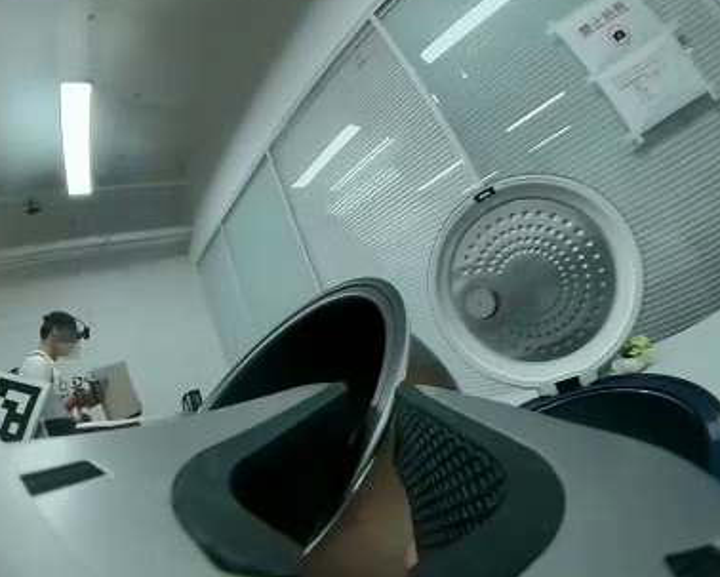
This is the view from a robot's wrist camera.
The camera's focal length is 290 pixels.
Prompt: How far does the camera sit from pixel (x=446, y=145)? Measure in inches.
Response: approximately 39.4 inches

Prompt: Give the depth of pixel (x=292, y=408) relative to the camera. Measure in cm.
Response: approximately 9.2 centimeters

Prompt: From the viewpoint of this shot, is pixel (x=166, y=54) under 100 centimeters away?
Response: no

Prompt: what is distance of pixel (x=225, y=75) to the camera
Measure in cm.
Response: approximately 195.0 centimeters

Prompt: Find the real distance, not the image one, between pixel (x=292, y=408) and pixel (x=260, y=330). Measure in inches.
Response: approximately 98.3 inches

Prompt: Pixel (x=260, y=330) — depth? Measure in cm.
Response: approximately 242.3 centimeters

